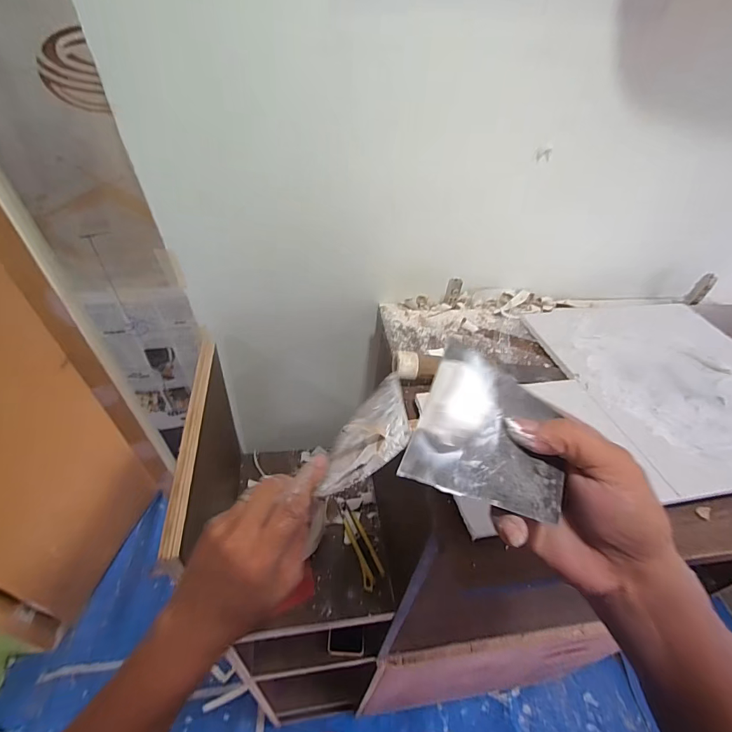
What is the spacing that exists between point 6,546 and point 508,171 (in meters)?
1.99

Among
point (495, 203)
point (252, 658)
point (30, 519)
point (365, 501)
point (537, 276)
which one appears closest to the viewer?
point (495, 203)

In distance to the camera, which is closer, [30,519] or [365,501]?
[365,501]

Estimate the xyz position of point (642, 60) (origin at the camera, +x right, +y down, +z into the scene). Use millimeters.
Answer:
(335, -369, 492)

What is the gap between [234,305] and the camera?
0.66 m

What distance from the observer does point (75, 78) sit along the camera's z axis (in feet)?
1.36

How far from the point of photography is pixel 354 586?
26.70 inches

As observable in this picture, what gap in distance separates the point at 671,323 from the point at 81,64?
0.84m

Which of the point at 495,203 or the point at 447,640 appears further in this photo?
the point at 447,640

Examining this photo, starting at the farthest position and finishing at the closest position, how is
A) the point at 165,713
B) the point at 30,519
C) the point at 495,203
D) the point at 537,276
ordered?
the point at 30,519
the point at 537,276
the point at 495,203
the point at 165,713

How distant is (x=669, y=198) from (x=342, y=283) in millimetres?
529

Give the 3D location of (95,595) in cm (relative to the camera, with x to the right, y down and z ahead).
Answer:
(-118.5, 100.4, 178.3)

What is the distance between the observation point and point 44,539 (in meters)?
1.59

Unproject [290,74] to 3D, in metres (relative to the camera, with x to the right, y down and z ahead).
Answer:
(-0.086, -0.334, 0.466)

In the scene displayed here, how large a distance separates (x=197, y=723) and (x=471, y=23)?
211.7 cm

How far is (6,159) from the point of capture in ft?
1.48

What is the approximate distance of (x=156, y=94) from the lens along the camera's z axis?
1.475ft

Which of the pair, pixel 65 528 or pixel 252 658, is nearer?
pixel 252 658

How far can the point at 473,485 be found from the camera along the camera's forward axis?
0.23m

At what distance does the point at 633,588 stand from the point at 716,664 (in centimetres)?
7.9

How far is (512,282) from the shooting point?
27.21 inches

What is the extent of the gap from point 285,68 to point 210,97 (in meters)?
0.09

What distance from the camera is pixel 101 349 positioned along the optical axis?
65.8cm
